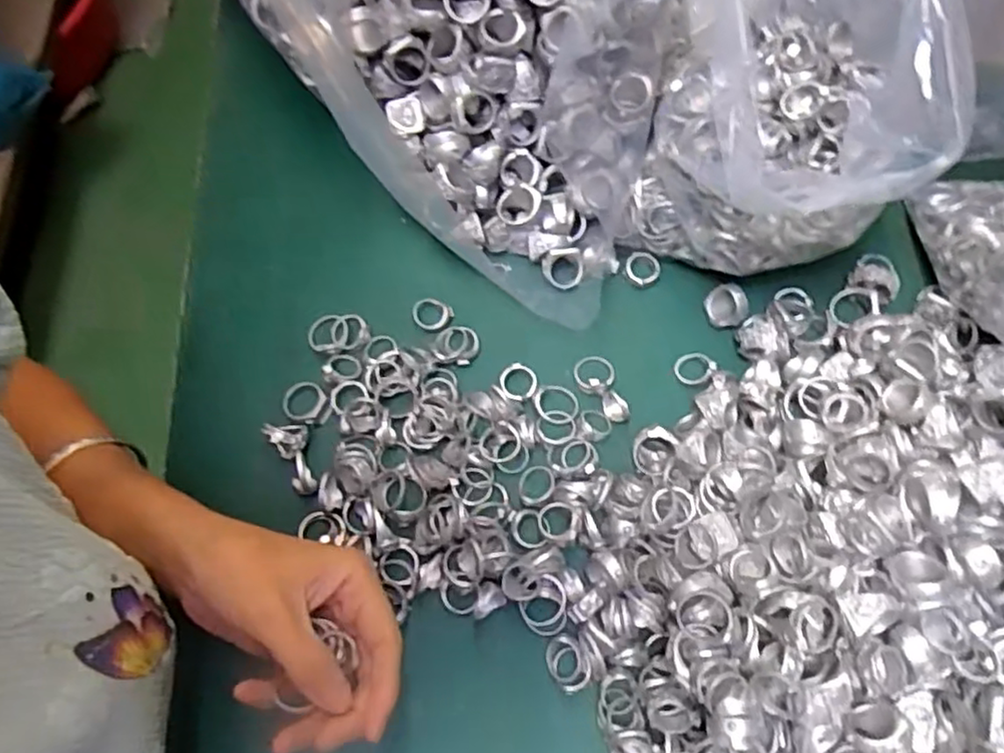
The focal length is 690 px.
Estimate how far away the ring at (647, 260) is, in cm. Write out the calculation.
Edges: (624, 269), (661, 269)
Real size ≈ 2.4 cm
Size in the image = 661 − 624 = 37 px
Distance from the camera = focal length × real size ÷ size in the image = 690 × 2.4 ÷ 37 = 44.8 cm
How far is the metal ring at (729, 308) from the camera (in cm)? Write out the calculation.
Edges: (703, 305), (749, 306)
Real size ≈ 2.8 cm
Size in the image = √((749 − 703)² + (306 − 305)²) = 46 px
Distance from the camera = focal length × real size ÷ size in the image = 690 × 2.8 ÷ 46 = 42.0 cm
